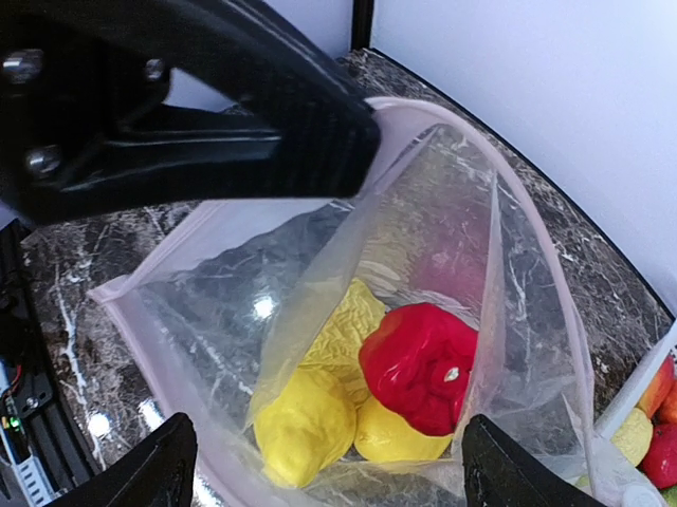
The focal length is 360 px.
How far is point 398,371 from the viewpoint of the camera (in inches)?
7.10

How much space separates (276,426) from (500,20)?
0.56 m

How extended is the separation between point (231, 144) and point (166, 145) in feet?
0.05

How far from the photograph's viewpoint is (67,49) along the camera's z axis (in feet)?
0.15

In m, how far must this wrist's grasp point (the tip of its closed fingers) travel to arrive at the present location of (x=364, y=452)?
0.15

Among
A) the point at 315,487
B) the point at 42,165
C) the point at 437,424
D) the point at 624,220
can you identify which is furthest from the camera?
the point at 624,220

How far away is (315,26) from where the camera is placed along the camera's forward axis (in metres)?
0.56

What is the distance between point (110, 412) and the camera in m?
0.32

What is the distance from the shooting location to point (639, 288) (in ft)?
1.31

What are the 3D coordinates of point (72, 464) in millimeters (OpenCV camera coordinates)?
(-286, 234, 286)

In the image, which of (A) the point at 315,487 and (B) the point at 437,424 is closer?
(B) the point at 437,424

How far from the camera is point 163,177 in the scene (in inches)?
2.46

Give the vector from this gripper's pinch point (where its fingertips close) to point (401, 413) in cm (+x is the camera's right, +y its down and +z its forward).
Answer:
(4.0, 3.6, 9.2)

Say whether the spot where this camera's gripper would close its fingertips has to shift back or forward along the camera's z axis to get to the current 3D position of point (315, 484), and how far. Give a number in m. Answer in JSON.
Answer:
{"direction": "forward", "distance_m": 0.207}

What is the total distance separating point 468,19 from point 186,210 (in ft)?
1.66

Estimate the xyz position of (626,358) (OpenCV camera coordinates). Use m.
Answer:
(0.395, 0.138, 0.353)

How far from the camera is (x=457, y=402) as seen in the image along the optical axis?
0.18m

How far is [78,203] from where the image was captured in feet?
0.21

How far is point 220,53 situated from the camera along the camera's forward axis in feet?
0.15

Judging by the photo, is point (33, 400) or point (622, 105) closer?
point (33, 400)

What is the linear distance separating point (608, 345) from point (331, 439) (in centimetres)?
39.9

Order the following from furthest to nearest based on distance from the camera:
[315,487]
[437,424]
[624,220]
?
[624,220], [315,487], [437,424]

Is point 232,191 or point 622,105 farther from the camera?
point 622,105

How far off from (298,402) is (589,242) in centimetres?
47.3

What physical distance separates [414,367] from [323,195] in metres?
0.14

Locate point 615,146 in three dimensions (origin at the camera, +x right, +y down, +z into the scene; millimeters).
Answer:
(400, -151, 381)

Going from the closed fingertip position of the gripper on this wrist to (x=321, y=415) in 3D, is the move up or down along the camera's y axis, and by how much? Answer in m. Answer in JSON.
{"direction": "down", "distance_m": 0.040}
